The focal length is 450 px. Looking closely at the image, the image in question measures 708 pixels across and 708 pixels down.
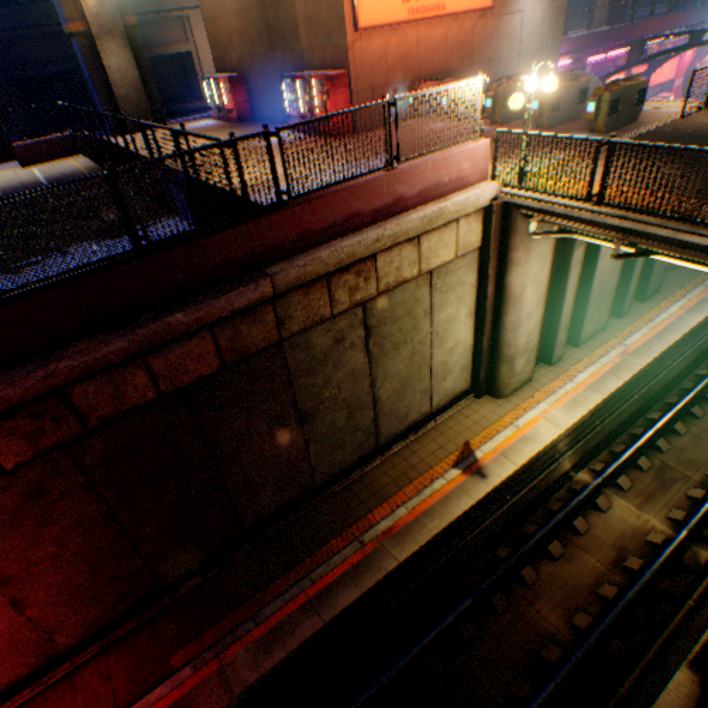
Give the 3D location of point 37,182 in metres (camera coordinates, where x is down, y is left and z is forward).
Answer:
(-6.53, 12.08, 16.89)

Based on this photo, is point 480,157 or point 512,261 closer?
point 480,157

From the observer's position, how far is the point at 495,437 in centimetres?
1255

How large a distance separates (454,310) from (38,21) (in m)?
34.0

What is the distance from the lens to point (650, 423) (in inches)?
552

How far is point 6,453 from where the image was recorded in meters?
6.50

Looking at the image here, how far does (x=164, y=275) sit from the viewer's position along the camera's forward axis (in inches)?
277

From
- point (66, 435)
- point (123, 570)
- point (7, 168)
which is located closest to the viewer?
point (66, 435)

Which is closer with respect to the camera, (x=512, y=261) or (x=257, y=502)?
(x=257, y=502)

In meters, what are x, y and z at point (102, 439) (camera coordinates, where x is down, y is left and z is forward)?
(1.42, 4.20, 7.36)

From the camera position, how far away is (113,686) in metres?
8.49

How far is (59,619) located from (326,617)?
5114 mm

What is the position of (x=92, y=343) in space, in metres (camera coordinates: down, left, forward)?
(-0.16, 3.89, 6.58)

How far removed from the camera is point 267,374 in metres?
8.90

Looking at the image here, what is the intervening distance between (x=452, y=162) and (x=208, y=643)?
11122mm

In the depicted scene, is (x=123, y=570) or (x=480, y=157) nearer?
(x=123, y=570)

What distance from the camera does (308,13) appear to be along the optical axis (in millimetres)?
16344

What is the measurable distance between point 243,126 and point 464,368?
16878 mm

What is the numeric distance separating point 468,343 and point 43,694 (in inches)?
485

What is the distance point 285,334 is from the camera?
8.72m

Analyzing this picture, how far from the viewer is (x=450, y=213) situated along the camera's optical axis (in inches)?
387

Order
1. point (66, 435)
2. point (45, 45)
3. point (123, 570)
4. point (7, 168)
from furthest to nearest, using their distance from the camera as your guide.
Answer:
point (45, 45) > point (7, 168) > point (123, 570) > point (66, 435)

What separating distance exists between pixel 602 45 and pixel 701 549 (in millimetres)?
32327
